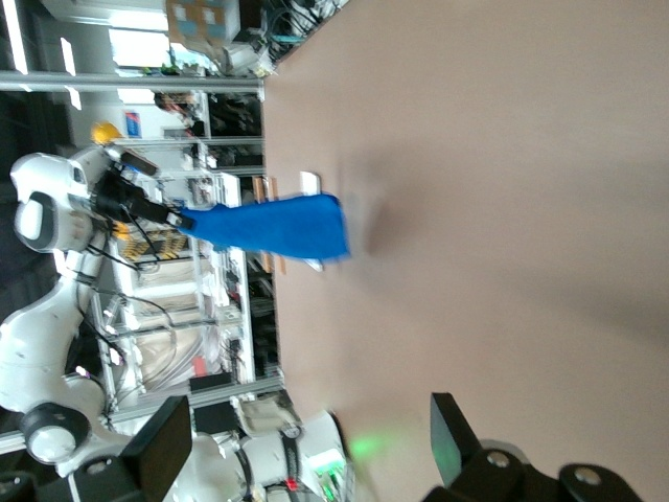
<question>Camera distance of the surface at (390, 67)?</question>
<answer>62.6 centimeters</answer>
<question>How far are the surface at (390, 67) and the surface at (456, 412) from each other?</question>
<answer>60.3 centimeters</answer>
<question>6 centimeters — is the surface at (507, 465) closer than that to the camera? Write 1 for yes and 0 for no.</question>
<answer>0</answer>
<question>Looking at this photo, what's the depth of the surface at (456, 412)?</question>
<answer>13.0 centimeters</answer>
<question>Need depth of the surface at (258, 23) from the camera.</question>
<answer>116.5 centimeters</answer>
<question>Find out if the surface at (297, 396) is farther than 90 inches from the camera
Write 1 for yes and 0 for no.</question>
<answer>0</answer>
